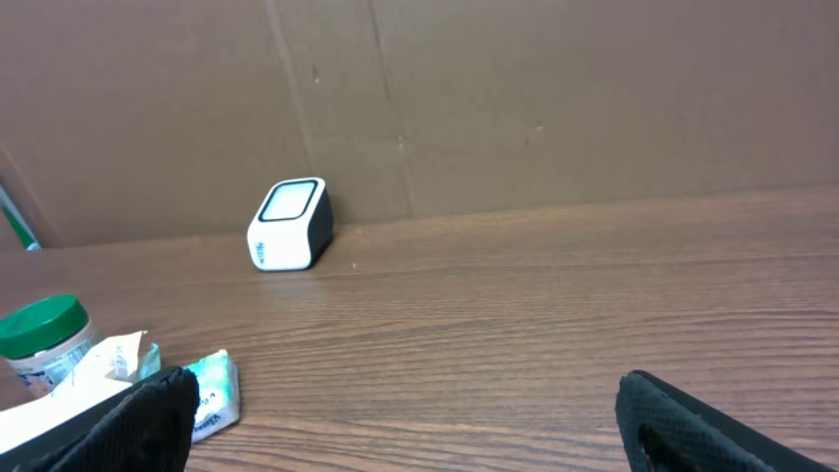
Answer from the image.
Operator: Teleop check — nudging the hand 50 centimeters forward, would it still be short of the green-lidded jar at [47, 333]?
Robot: no
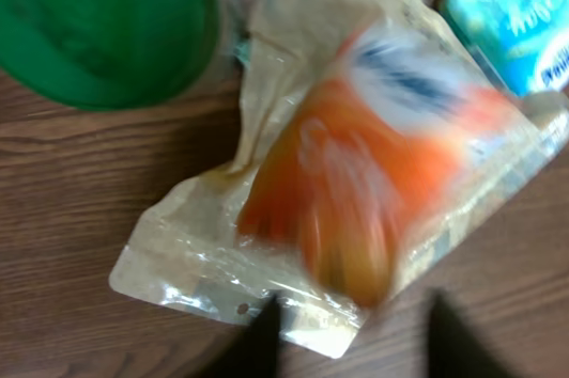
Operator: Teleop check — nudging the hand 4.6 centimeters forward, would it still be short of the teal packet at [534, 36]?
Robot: yes
